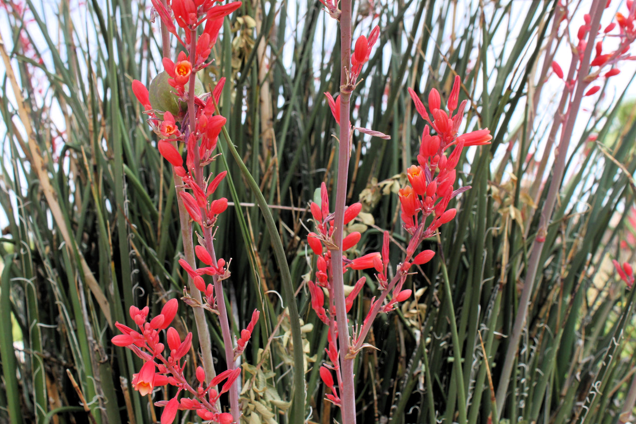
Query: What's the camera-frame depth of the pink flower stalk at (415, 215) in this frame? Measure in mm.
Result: 370 millimetres.
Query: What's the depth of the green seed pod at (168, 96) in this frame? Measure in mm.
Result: 353 millimetres.
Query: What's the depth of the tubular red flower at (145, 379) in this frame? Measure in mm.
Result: 334 millimetres.
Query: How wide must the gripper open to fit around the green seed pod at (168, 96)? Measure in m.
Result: I'd put it at 0.028 metres.
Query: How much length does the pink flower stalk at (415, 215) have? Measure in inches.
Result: Roughly 8.5 inches at its longest.
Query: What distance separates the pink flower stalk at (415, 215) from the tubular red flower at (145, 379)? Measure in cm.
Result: I get 18.8 centimetres.
